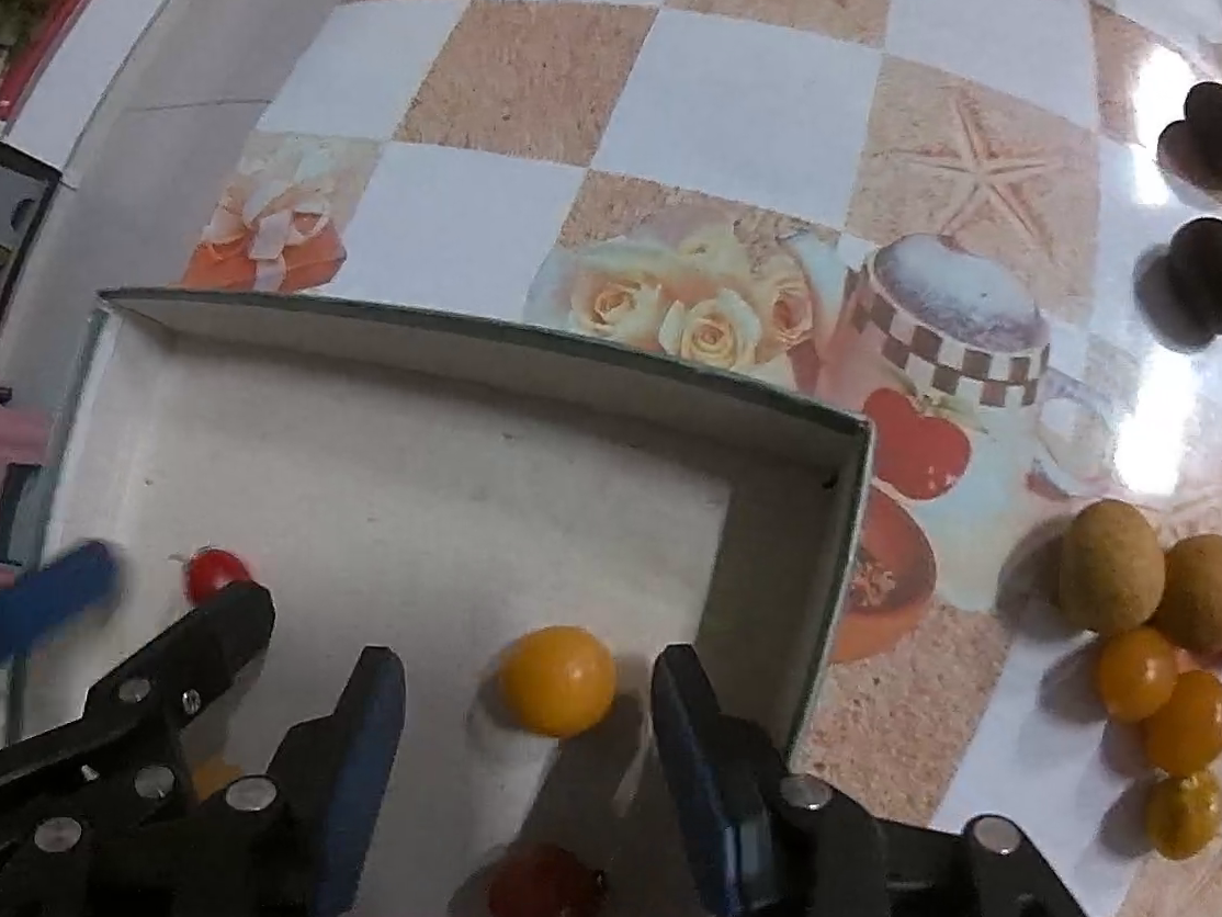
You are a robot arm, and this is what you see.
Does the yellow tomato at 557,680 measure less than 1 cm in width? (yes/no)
no
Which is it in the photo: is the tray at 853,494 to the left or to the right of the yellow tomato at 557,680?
right
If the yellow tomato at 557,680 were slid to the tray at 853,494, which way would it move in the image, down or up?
up
